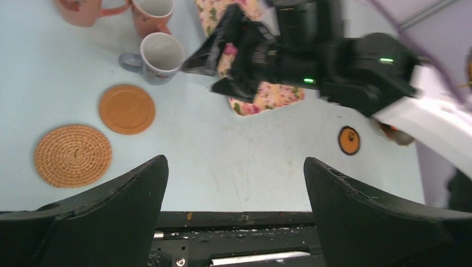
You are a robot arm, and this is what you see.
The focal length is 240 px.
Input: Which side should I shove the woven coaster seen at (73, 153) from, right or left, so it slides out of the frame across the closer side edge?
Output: right
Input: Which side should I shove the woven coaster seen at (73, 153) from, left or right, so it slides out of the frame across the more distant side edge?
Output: left
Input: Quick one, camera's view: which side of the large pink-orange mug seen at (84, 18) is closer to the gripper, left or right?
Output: right
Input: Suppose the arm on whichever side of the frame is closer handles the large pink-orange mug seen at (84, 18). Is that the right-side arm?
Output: no
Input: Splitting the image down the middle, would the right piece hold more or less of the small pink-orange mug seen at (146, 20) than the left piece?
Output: less
